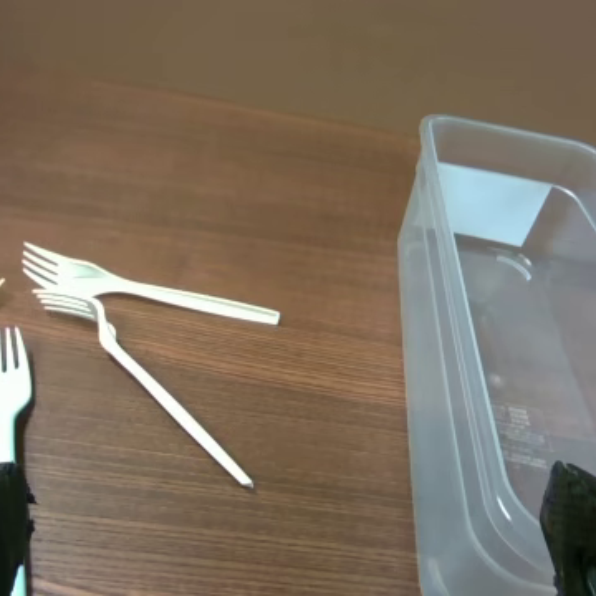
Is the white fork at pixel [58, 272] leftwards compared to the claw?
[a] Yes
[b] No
a

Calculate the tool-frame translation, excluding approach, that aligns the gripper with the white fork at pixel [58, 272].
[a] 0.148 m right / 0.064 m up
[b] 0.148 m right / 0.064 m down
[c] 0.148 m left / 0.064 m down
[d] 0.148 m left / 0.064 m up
c

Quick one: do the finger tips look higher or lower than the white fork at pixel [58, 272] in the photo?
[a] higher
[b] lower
b

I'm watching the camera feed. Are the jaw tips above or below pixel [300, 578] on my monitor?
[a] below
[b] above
b

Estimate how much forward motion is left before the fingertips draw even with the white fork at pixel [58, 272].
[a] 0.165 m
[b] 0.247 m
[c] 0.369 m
b

